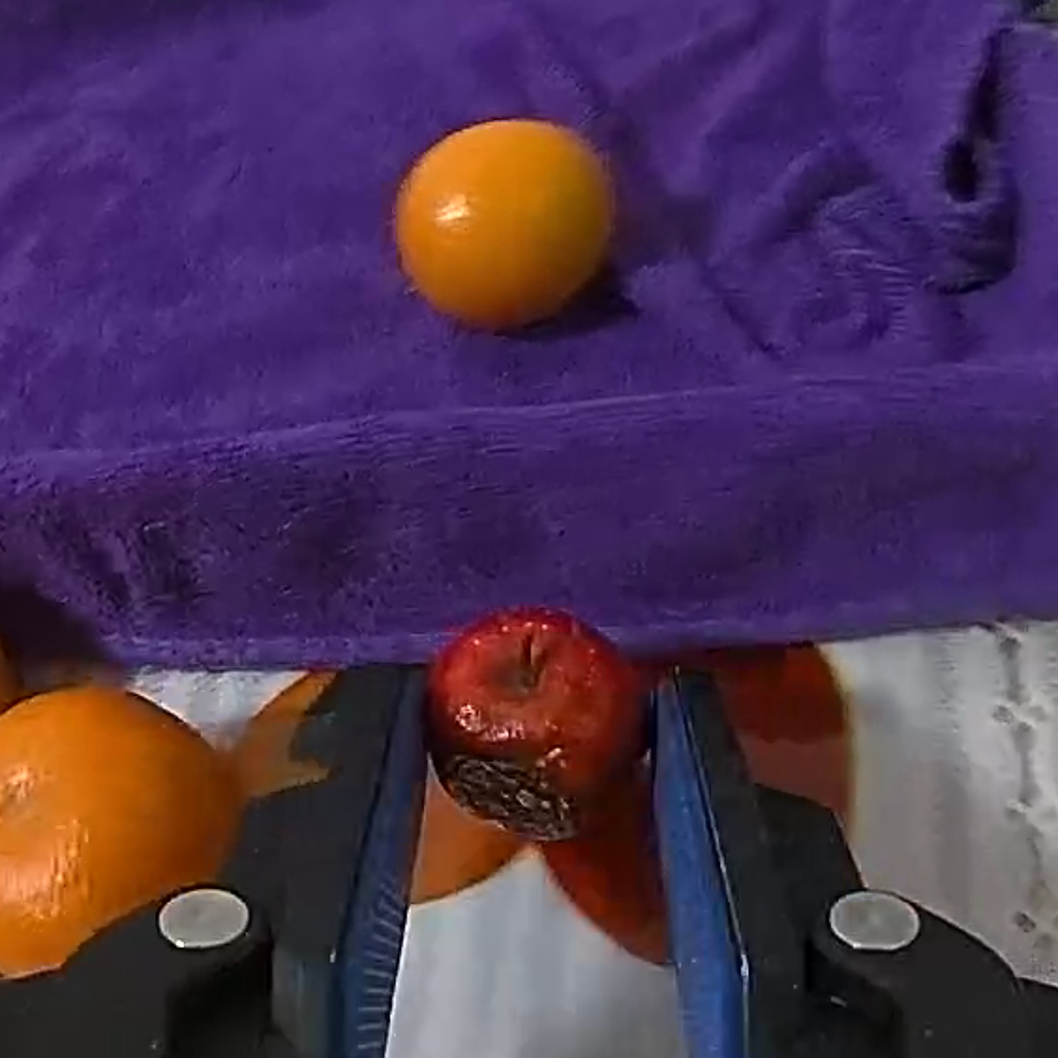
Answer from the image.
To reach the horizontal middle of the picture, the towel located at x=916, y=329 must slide left.
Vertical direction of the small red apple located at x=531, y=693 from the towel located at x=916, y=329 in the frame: down
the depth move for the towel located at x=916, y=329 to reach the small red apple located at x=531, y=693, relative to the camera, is closer
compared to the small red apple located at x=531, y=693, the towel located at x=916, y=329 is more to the right in this shot.
